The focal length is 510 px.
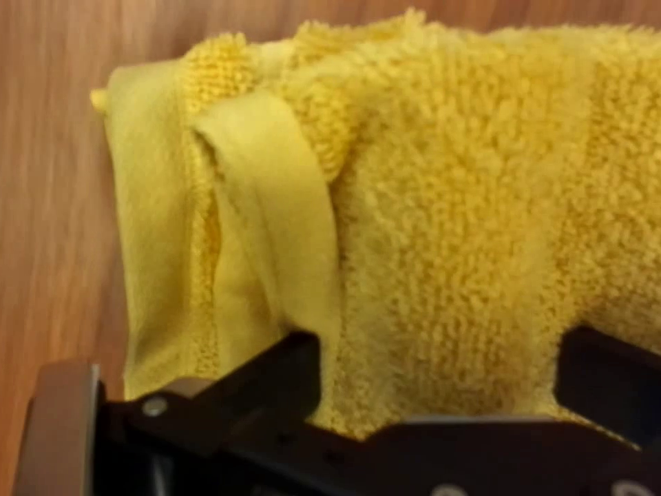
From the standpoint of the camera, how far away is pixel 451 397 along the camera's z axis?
9.3 centimetres

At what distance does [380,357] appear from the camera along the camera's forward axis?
0.392 feet

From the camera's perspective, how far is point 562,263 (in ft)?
0.391

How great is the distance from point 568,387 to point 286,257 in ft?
0.214

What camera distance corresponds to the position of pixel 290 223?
11.7 cm

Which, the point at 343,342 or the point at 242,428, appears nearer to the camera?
the point at 242,428

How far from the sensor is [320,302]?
0.123m

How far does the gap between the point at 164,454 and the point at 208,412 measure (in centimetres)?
1.1

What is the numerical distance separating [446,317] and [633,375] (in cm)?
4.1

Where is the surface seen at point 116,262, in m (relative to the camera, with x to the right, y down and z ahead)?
(-0.061, 0.004, 0.146)

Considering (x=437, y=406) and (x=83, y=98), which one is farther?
(x=83, y=98)

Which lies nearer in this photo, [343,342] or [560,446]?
[560,446]

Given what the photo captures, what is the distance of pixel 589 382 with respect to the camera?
11.5 cm

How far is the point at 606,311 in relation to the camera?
0.121m

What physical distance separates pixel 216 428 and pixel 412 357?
48 millimetres

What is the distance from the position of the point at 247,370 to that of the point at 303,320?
2.1cm

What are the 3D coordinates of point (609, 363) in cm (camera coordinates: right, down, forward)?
(6.2, 2.6, 11.1)

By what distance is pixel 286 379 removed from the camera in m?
0.110

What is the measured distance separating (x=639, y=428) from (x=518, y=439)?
4.1 cm

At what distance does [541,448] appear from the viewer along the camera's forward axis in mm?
83

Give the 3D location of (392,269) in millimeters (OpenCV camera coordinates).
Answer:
(14, 5, 114)
